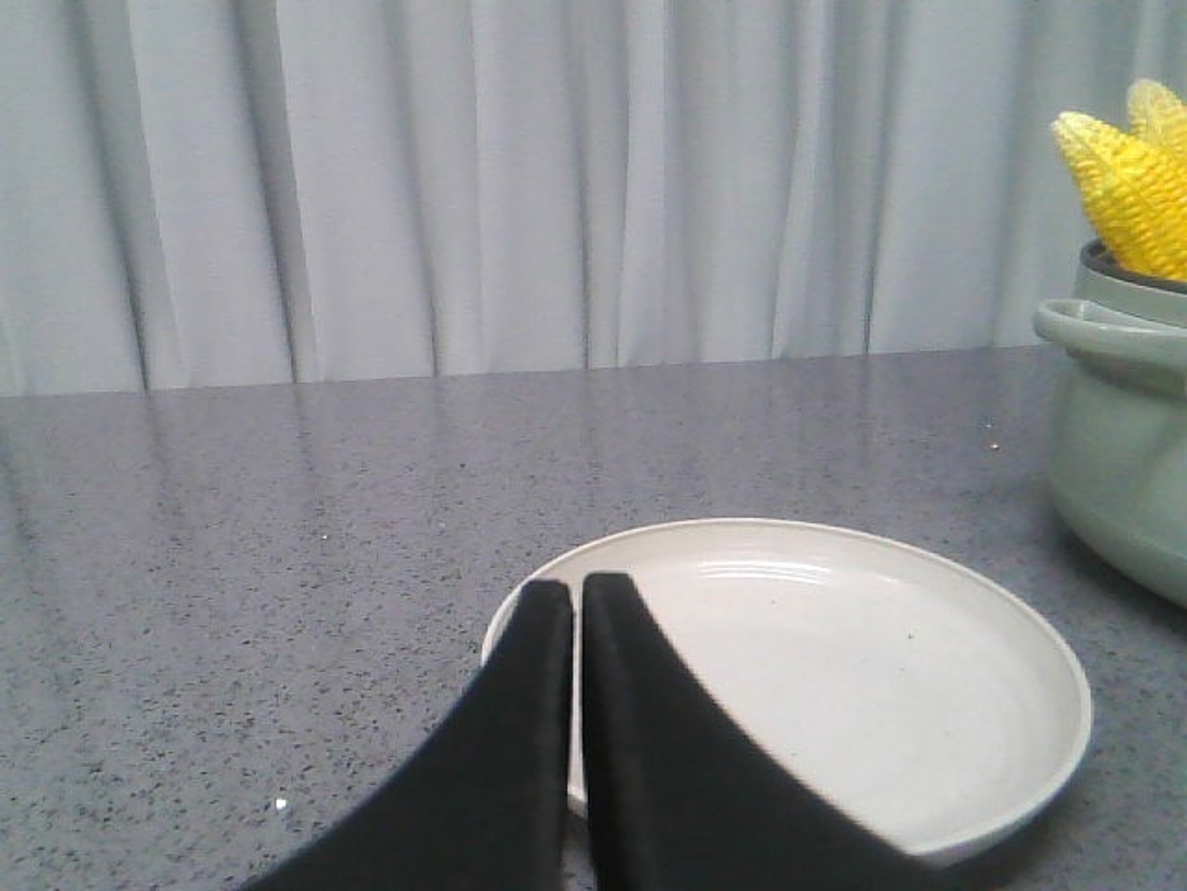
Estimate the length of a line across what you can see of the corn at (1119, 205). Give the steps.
Real span ~ 5.3 cm
Edges: (1119, 130), (1119, 262)
Apparent span = 262 - 130 = 132 px
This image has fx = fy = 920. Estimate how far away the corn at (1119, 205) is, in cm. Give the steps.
Distance from the camera = focal length * real span / apparent span = 920 * 5.3 / 132 = 36.9 cm
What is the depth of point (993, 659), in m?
0.33
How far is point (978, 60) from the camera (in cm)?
71.6
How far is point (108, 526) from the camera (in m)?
0.51
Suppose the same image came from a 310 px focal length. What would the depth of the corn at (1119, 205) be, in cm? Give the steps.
Distance from the camera = focal length * real span / apparent span = 310 * 5.3 / 132 = 12.4 cm
